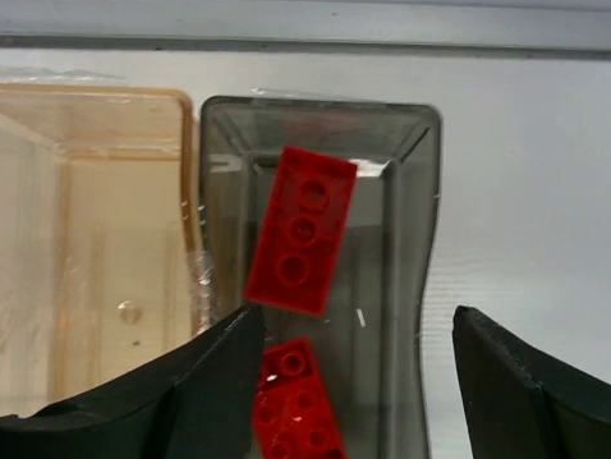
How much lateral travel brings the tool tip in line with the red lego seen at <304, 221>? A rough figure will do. 2 cm left
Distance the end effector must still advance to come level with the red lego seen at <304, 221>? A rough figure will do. 6 cm
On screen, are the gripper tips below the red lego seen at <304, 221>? yes
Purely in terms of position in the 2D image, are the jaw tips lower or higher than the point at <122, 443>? higher
